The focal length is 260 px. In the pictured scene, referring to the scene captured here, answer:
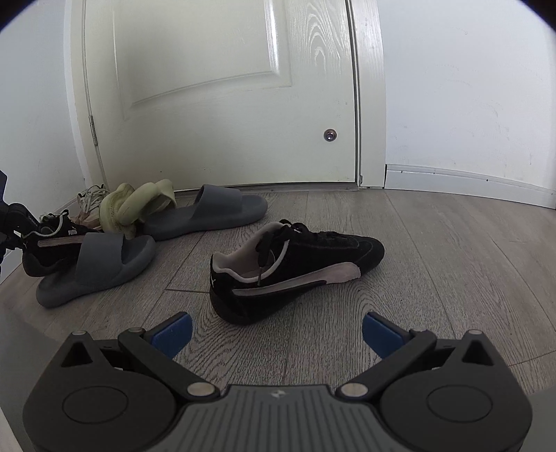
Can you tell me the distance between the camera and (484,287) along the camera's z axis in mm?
312

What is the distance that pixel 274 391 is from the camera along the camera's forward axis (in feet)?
0.178

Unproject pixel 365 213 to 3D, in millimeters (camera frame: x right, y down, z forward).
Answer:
(177, -66, 527)

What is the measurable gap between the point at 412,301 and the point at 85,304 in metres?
0.519

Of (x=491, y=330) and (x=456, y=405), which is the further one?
(x=491, y=330)

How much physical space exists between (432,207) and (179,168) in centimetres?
66.0

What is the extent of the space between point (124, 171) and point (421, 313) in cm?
82.4

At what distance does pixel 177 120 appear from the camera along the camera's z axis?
0.569 meters

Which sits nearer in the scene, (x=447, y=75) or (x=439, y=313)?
(x=439, y=313)

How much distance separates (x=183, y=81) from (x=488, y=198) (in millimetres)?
899

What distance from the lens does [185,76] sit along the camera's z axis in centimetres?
50.6

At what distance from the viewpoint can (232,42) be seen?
1.496 ft

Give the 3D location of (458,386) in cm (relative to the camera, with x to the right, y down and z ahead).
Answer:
(4.5, 3.6, 4.7)

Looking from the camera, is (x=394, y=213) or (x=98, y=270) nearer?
(x=98, y=270)

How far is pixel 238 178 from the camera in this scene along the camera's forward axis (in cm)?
64.5

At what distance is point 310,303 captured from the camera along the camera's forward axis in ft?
1.104

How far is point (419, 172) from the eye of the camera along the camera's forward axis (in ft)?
1.875
